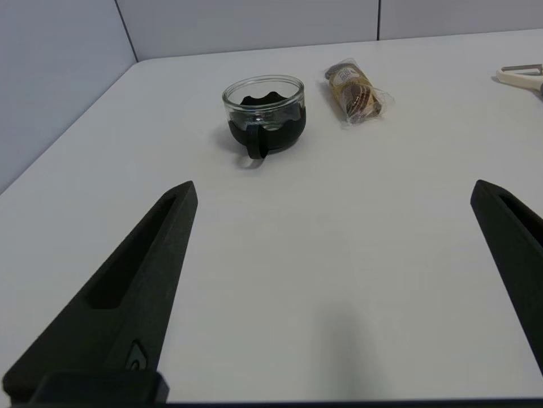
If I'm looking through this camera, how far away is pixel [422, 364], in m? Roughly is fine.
0.18 metres.

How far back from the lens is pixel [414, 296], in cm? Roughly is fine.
21 centimetres.

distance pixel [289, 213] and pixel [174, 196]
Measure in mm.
177 millimetres.

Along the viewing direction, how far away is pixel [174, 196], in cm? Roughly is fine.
11 centimetres.

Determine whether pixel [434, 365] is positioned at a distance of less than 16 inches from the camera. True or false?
True.

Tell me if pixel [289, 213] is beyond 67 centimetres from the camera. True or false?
False.

